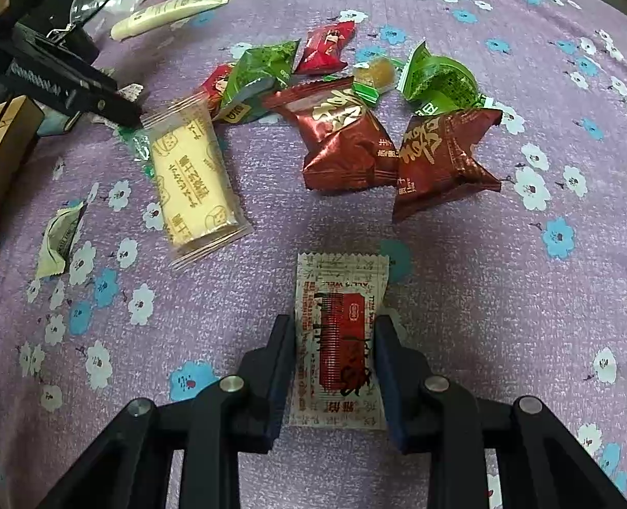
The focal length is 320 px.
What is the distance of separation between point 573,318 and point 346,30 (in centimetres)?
22.2

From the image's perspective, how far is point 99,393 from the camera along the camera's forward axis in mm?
130

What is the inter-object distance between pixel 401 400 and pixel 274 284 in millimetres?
80

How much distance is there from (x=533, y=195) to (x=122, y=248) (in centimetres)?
22.2

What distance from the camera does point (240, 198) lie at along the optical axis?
0.15 metres

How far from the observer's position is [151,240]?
15.4 centimetres

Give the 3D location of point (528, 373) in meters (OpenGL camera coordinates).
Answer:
(0.092, -0.053, -0.106)

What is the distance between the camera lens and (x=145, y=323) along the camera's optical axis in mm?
139

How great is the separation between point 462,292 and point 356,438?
0.07 meters

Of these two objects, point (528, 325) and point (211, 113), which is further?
point (211, 113)

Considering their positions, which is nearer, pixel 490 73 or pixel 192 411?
pixel 192 411

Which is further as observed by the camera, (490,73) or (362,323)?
(490,73)

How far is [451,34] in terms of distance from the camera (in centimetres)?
18.0

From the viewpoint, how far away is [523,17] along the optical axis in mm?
181

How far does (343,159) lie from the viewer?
0.13 m

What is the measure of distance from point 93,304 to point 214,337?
3.24 inches

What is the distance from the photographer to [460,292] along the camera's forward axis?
124 millimetres

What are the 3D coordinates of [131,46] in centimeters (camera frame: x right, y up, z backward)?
(-19.9, 21.7, -24.1)

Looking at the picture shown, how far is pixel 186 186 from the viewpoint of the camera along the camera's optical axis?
142 millimetres

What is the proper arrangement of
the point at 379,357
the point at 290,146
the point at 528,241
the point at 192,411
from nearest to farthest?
the point at 192,411 → the point at 379,357 → the point at 528,241 → the point at 290,146

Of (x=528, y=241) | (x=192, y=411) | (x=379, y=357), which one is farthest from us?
(x=528, y=241)

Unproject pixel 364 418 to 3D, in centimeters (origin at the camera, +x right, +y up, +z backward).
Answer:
(1.9, -6.3, -10.9)

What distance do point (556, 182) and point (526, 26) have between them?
178 millimetres
